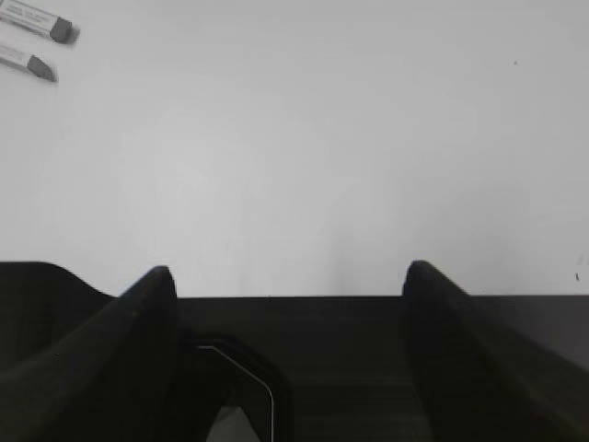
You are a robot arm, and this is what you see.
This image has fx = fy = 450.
**Looking at the image, how far left or right of the fingertips is the marker at pixel (13, 57)? A rough figure will do.**
Left: 187 millimeters.

**Would the gripper still be short of the marker at pixel (13, 57) after advancing 320 millimeters in the direction it points?**
No.

